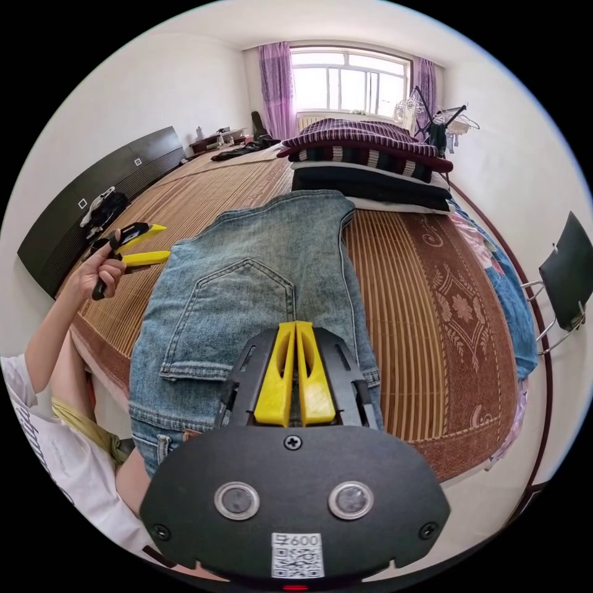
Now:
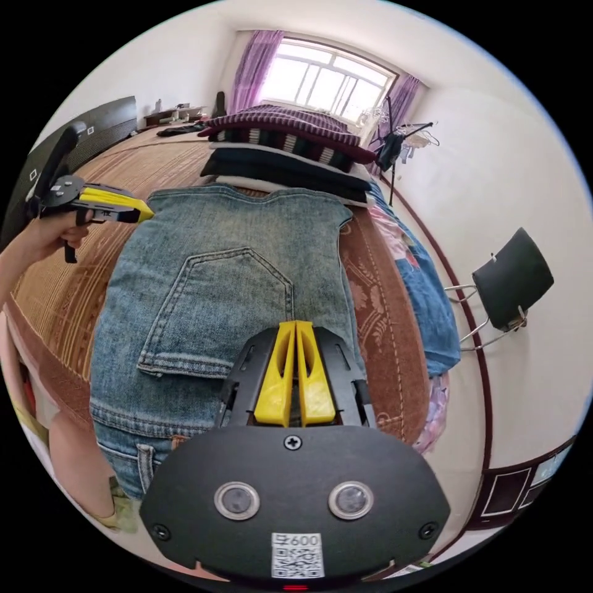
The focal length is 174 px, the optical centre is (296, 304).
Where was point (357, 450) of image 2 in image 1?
on the gripper
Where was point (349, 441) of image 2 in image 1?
on the gripper
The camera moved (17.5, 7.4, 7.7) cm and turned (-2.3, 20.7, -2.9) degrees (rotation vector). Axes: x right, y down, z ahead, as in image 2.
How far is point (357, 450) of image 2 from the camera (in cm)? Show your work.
Match in image 1: it moves with the camera, so can't triangulate
Estimated depth ≈ 4.1 cm
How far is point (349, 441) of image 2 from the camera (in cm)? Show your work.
Match in image 1: it moves with the camera, so can't triangulate
Estimated depth ≈ 4.4 cm
